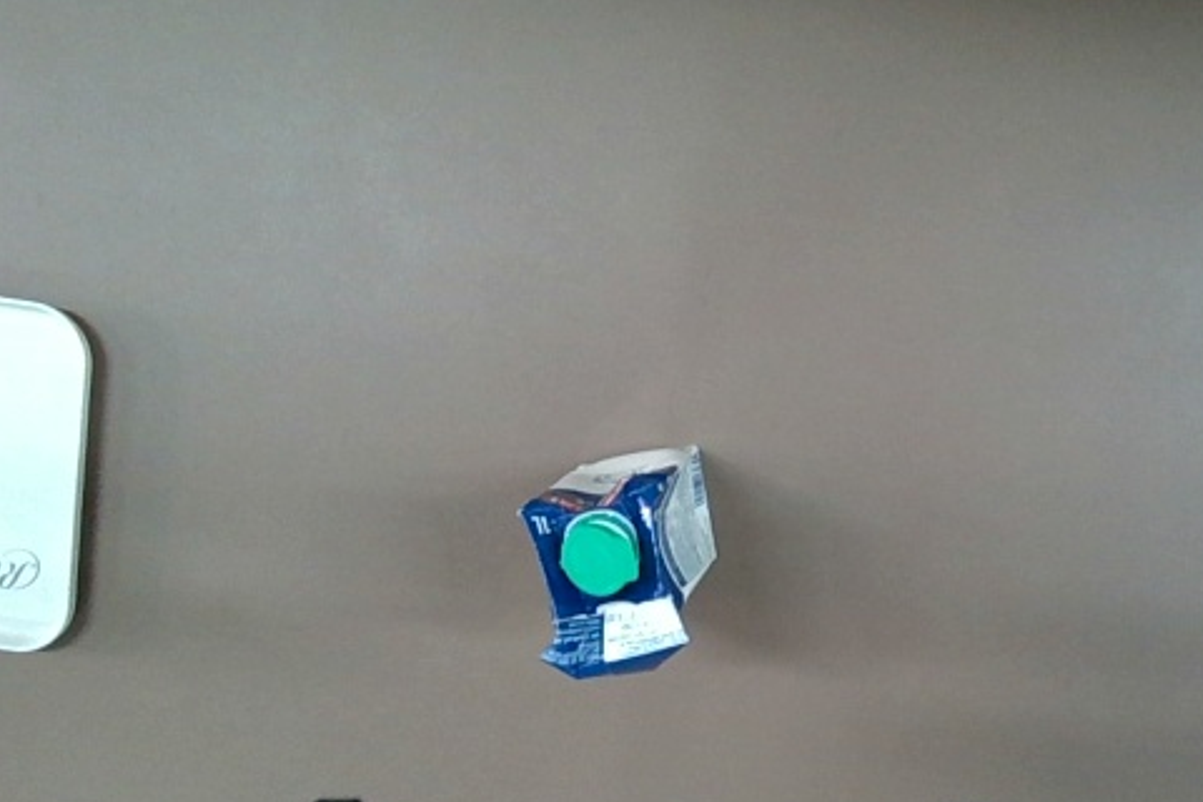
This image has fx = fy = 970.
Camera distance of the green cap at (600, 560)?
410 mm
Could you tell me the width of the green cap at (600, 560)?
32 mm
